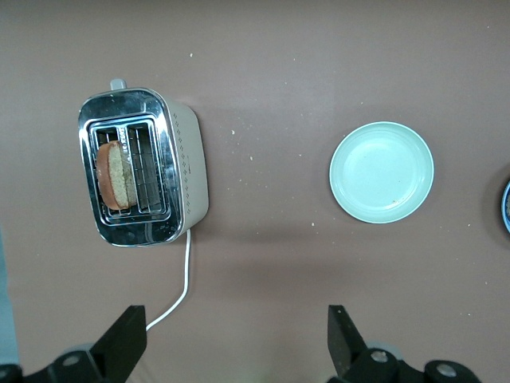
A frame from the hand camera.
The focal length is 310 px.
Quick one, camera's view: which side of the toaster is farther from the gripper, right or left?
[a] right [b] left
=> b
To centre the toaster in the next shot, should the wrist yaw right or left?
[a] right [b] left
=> b
